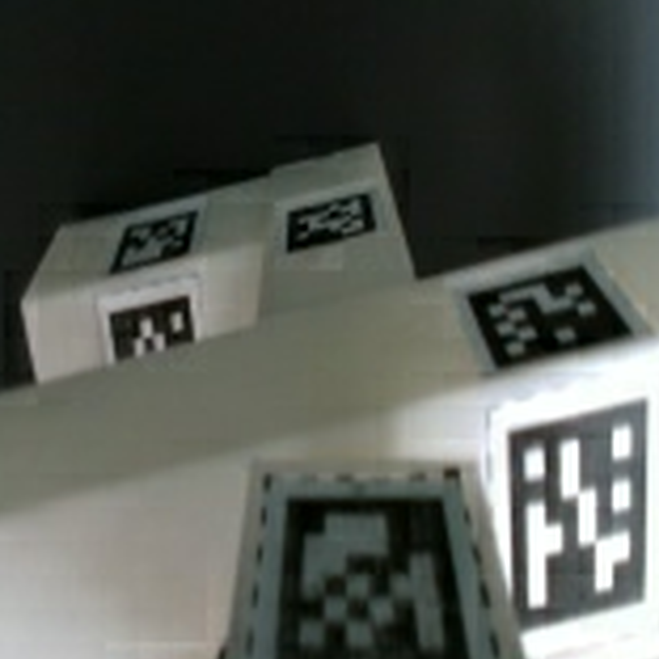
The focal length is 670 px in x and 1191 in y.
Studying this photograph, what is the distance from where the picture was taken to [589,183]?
0.190 metres

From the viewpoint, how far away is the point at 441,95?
0.184m

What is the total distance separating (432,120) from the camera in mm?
185

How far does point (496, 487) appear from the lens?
0.318ft

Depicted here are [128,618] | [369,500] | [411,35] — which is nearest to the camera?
[369,500]

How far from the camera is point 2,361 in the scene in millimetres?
194

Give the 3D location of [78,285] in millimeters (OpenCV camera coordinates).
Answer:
(-61, -6, 161)

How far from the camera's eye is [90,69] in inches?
7.06

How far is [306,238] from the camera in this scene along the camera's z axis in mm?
150

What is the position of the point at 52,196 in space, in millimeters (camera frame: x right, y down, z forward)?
(-77, -21, 185)

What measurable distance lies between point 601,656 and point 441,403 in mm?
35

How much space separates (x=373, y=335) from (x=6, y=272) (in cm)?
12.8

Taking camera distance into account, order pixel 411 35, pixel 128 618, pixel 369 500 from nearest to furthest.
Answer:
pixel 369 500 < pixel 128 618 < pixel 411 35

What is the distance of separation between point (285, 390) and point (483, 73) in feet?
0.339

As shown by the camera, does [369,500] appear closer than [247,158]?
Yes

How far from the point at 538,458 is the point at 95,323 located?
0.109 m

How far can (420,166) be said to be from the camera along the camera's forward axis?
0.614 ft

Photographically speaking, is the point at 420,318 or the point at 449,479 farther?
the point at 420,318

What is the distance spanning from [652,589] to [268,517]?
0.199 ft

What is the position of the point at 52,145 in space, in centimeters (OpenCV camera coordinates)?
(-7.6, -2.8, 18.3)

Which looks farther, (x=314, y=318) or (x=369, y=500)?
(x=314, y=318)

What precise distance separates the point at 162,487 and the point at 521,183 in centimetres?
12.7

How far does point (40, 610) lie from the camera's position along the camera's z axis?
9.8 cm
